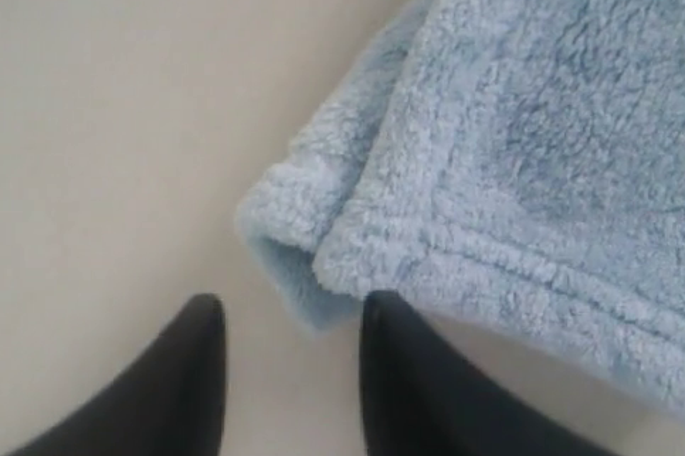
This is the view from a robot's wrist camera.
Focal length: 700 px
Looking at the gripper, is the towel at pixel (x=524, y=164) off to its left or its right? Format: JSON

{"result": "right"}

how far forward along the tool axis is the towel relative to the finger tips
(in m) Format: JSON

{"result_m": 0.049}

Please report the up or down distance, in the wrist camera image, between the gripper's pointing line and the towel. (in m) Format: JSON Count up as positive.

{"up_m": 0.022}

